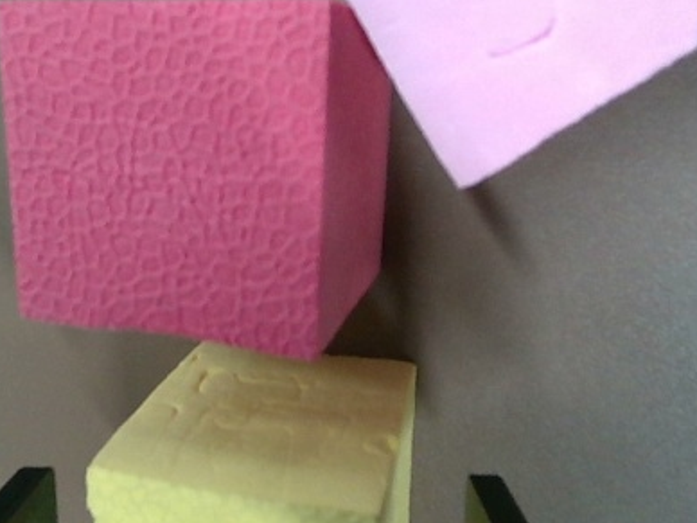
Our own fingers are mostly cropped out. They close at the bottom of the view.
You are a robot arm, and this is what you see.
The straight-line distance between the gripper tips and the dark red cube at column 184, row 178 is 88 mm.
